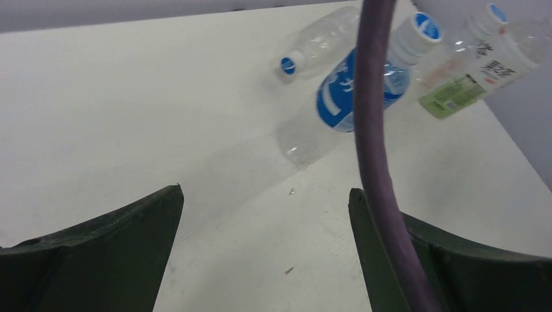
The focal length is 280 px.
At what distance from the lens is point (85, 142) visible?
0.267 m

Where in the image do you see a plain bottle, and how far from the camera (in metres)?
(322, 42), 0.453 metres

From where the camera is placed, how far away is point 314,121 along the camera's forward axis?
29.4 cm

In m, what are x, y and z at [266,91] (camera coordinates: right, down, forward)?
(-0.011, -0.096, 0.395)

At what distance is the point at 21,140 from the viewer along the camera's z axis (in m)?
0.244

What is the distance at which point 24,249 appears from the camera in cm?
6.6

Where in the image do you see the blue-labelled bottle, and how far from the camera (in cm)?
(345, 97), 25.2 cm

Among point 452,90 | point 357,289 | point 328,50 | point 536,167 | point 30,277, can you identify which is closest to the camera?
point 30,277

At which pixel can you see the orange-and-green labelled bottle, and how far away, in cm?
(482, 62), 46.4 cm

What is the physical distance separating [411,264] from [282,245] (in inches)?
10.18

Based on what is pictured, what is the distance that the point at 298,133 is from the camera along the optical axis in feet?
1.282

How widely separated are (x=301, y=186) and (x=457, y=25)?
28.71 inches

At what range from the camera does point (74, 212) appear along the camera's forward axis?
242 millimetres

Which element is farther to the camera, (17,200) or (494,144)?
(494,144)

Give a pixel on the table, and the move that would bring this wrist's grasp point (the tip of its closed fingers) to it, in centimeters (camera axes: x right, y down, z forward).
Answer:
(130, 97), offset (-15.1, -8.4, 15.4)

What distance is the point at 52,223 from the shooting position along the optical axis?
9.13 inches

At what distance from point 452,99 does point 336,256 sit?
394 mm

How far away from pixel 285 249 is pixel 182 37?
29.6 cm

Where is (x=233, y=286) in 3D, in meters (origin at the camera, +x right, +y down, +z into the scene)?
(-0.041, 0.126, 0.278)

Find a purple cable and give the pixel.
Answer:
(374, 162)

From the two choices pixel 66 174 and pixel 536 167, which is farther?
pixel 536 167

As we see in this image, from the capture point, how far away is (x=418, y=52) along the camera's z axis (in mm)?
209
